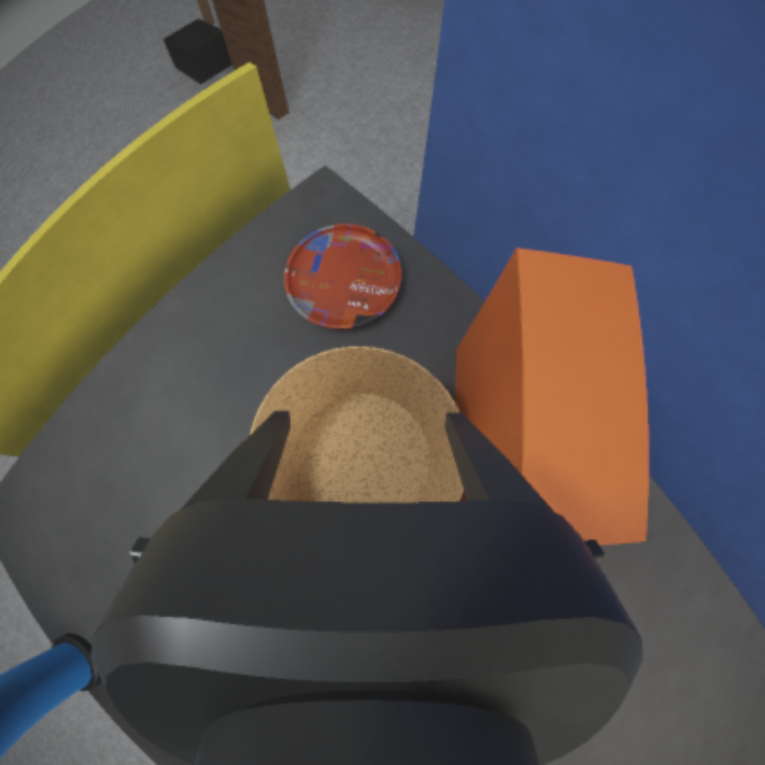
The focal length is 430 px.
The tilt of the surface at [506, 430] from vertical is 0 degrees.
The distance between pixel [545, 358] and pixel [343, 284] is 34 cm.
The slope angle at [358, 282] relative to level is 0 degrees.
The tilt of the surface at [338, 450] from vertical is 90 degrees.
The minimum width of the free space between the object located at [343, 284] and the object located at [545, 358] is 10 cm.
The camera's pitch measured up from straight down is 12 degrees.
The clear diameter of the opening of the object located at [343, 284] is 14 cm.
